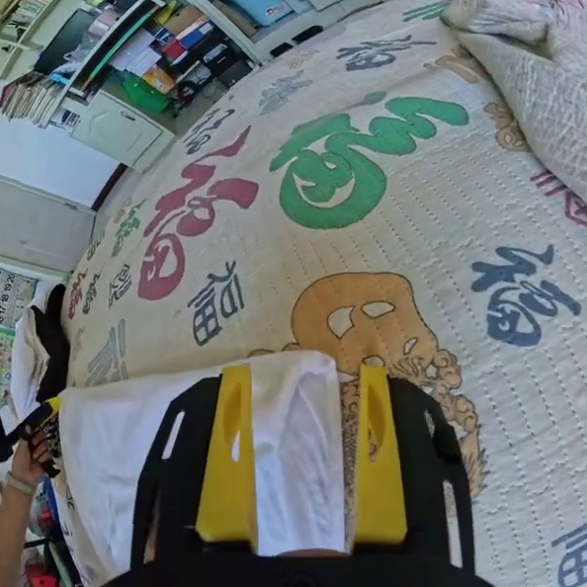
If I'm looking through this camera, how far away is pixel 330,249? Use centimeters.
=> 22.3 centimeters
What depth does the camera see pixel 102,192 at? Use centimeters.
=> 263.6 centimeters
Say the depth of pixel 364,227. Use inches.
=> 8.5 inches
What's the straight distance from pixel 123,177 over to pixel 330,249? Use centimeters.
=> 317.8 centimeters
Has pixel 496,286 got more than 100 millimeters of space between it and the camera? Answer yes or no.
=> yes
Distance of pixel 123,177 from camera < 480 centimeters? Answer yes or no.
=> yes
